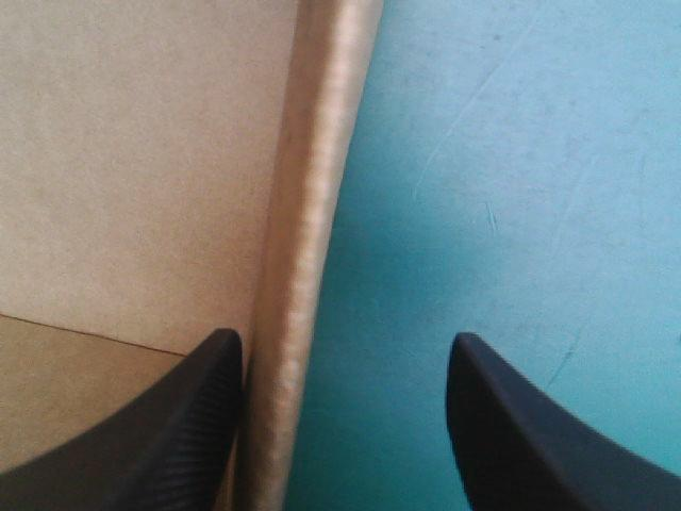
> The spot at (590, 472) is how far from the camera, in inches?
2.7 inches.
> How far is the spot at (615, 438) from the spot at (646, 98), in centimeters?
11.2 centimeters.
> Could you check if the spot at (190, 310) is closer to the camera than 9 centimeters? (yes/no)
No.
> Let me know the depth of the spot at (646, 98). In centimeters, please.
16.0 centimeters.
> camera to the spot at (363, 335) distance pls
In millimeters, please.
178 millimeters.
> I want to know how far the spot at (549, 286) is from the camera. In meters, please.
0.172 meters.
